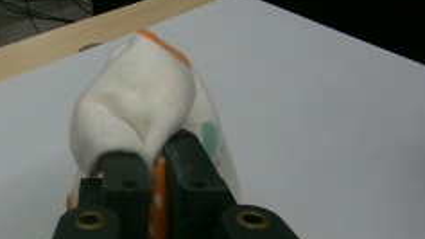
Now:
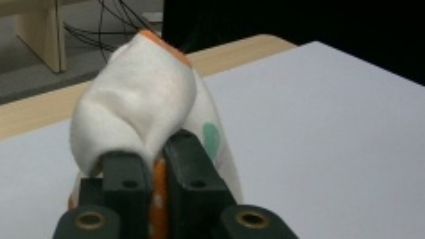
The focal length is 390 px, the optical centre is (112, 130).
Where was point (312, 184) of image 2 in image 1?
hidden
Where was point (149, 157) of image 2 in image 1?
moved
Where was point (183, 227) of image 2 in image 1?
on the gripper
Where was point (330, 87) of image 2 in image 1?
[254, 43]
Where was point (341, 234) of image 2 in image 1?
hidden
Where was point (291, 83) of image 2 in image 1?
[210, 42]
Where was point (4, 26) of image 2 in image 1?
out of view
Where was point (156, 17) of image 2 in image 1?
out of view
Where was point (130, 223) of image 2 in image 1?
on the gripper
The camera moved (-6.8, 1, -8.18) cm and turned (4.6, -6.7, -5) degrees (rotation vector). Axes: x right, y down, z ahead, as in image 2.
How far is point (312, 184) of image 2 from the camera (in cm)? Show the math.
Match in image 1: hidden, so can't triangulate
Estimated depth ≈ 36.9 cm
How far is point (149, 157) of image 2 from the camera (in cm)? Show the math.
Match in image 1: it moved, so can't triangulate
Estimated depth ≈ 9.6 cm
